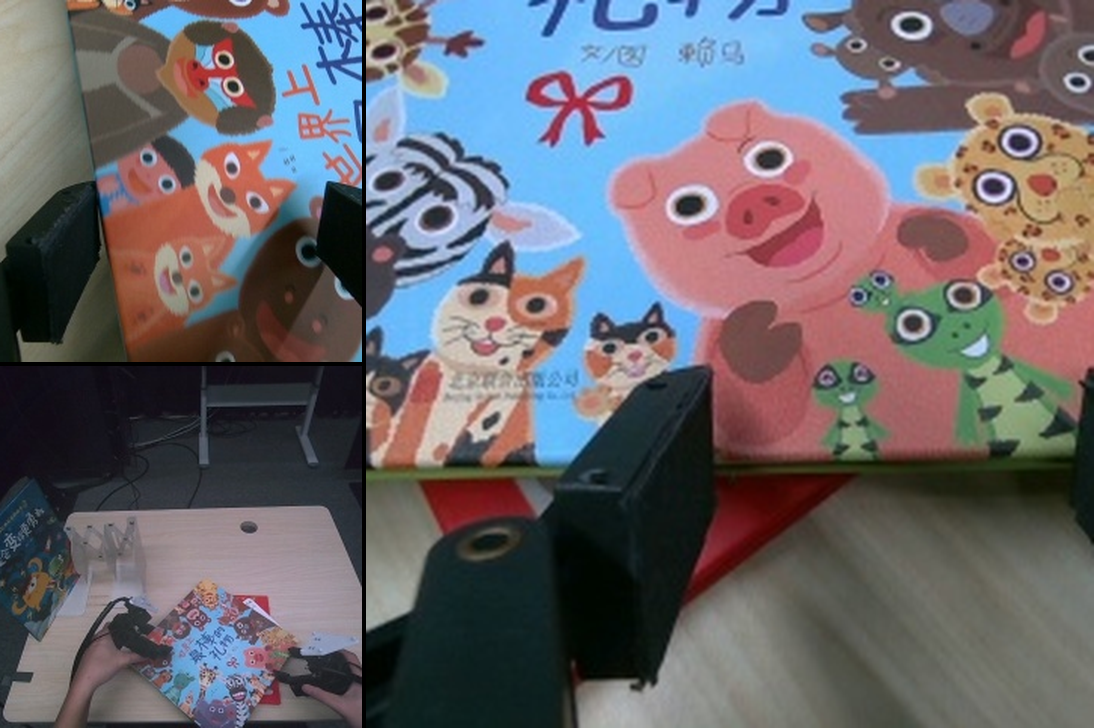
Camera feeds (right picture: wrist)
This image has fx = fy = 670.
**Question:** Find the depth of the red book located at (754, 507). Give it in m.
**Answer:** Around 0.131 meters

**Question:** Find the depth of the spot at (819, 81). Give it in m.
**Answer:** Around 0.155 meters

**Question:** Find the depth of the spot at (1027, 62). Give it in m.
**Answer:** Around 0.149 meters

